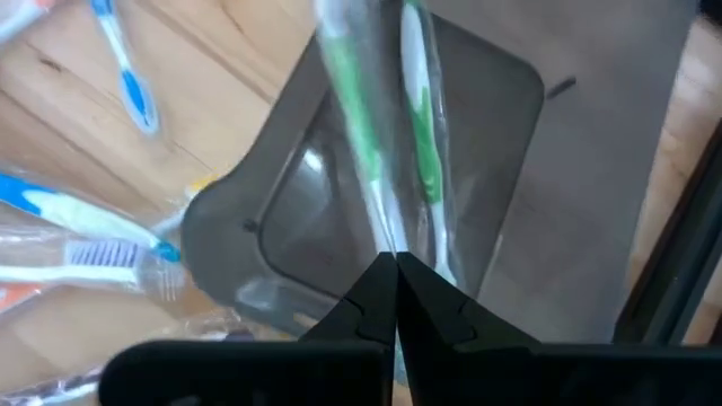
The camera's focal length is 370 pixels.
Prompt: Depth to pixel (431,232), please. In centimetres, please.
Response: 19.0

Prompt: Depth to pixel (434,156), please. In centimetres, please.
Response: 18.9

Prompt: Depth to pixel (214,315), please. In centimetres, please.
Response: 17.3

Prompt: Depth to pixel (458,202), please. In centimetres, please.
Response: 20.0

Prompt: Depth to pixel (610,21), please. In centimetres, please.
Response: 23.9

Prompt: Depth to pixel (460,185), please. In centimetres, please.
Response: 20.2

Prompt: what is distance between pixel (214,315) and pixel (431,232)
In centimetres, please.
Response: 11.4

